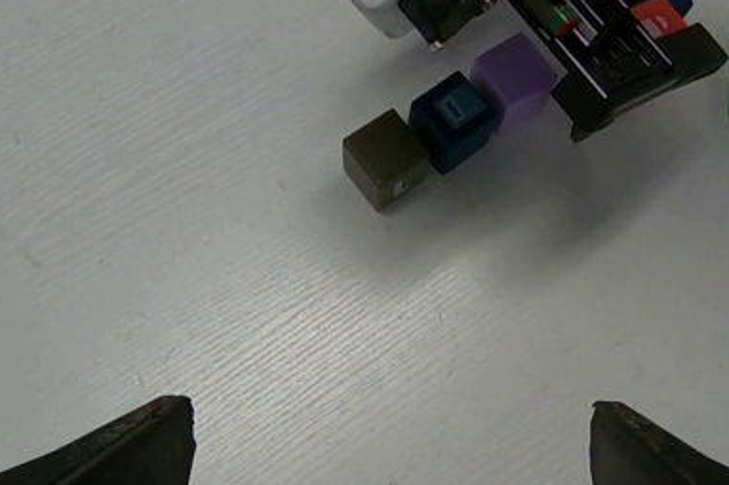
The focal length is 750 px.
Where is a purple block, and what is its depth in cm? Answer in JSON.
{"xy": [514, 77], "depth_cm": 34.6}
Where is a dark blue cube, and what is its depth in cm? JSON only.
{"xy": [452, 116], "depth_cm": 33.9}
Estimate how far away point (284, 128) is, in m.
0.36
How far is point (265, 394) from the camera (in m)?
0.34
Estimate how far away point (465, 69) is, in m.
0.38
